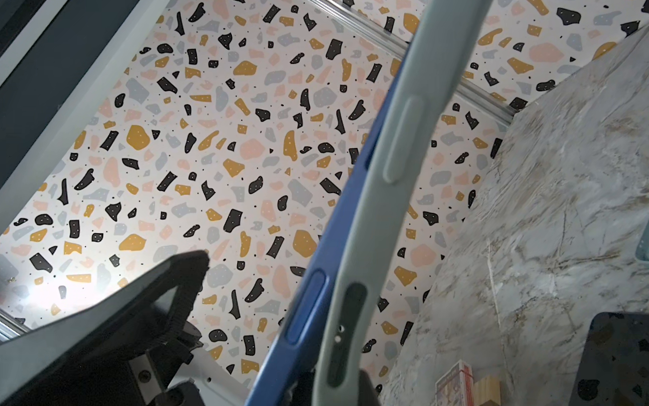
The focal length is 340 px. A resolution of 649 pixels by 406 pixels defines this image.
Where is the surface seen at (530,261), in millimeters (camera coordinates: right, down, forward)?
(285, 75, 456)

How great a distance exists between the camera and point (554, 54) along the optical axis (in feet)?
2.149

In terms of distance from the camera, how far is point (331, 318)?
6.5 cm

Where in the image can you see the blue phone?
(308,314)

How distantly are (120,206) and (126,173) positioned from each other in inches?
3.07

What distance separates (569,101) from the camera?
1.915 ft

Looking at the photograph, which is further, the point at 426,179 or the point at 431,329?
the point at 426,179

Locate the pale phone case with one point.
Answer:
(406, 133)

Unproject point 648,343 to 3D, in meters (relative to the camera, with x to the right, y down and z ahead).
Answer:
(0.249, 0.100, 0.251)

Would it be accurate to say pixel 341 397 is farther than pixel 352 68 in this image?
No

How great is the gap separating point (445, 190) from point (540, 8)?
0.403 metres

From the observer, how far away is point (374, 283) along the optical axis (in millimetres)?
64

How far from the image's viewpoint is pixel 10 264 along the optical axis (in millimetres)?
805

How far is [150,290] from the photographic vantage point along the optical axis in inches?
4.14

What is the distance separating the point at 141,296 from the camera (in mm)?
104

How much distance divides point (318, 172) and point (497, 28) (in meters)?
0.491

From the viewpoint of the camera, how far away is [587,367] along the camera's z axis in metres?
0.289

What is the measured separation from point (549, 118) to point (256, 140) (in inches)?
25.62

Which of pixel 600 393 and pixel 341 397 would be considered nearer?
pixel 341 397
